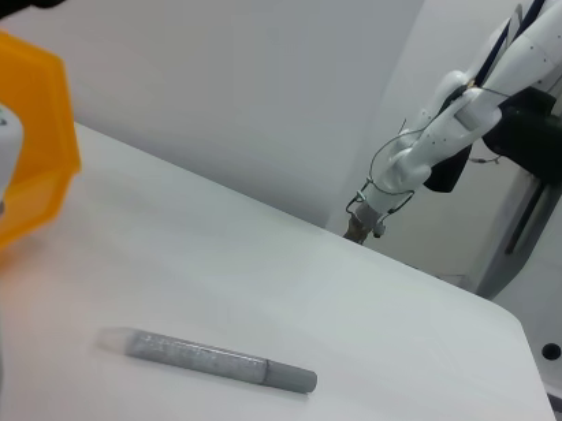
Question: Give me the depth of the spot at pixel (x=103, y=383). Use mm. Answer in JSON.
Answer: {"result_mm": 421}

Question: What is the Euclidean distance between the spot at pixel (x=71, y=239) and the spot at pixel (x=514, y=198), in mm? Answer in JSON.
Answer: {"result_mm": 1768}

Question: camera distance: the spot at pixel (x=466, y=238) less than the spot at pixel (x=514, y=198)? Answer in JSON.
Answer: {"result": false}

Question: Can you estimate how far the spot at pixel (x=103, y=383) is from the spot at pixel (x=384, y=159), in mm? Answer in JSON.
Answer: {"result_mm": 1731}

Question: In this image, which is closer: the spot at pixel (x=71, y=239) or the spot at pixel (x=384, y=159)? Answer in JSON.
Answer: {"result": "spot at pixel (x=71, y=239)"}

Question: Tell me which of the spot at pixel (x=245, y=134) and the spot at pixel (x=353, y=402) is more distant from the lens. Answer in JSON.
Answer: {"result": "spot at pixel (x=245, y=134)"}

